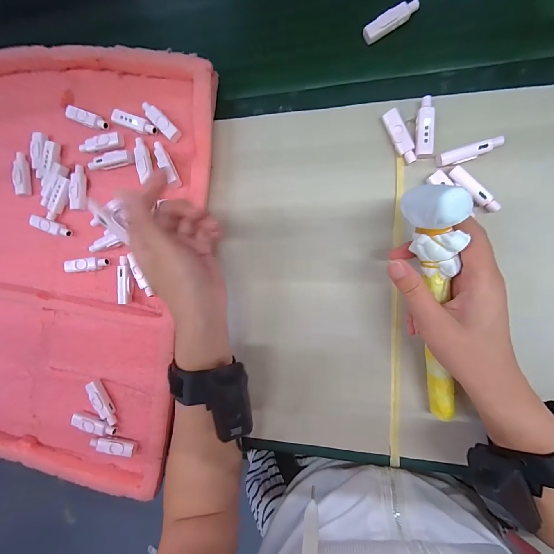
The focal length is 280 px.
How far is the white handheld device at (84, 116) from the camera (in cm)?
34.1
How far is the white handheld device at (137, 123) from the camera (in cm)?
32.7
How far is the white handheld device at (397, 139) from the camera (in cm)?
28.5
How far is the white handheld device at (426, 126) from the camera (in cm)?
28.1
